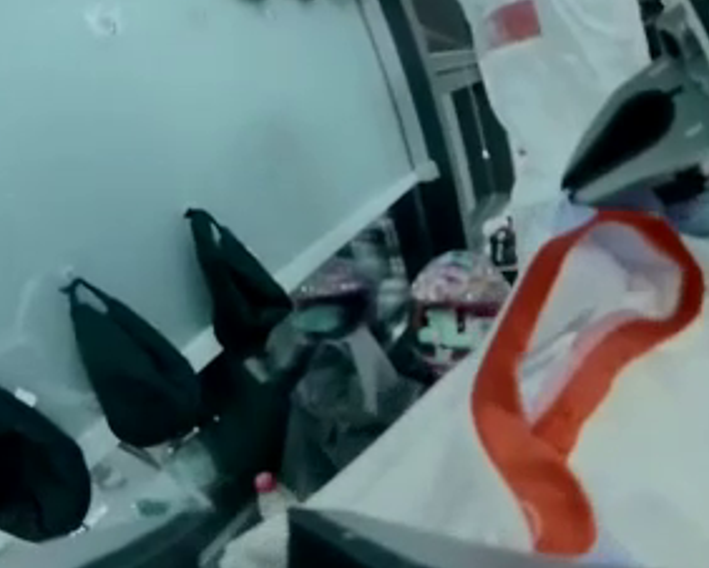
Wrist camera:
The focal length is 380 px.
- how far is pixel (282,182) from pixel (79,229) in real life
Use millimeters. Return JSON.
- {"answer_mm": 400}
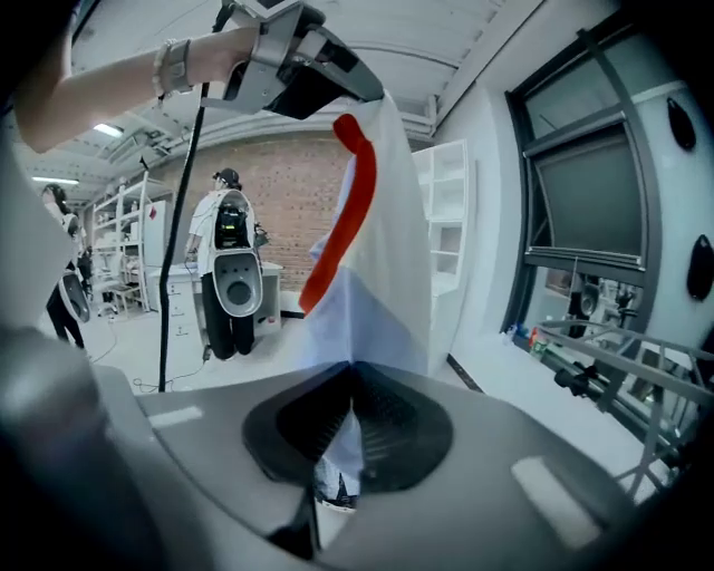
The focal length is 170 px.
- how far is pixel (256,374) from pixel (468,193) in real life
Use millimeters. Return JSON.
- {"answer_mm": 2045}
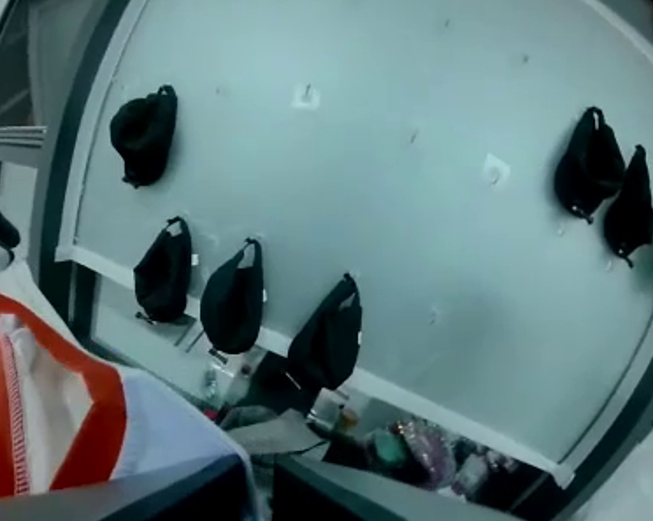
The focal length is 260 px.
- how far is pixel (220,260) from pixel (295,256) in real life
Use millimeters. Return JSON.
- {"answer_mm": 173}
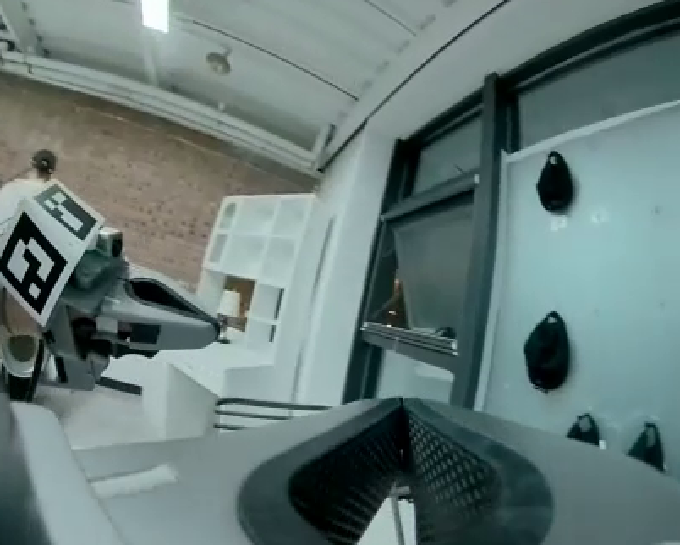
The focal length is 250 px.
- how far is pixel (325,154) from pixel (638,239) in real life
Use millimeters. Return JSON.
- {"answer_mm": 2538}
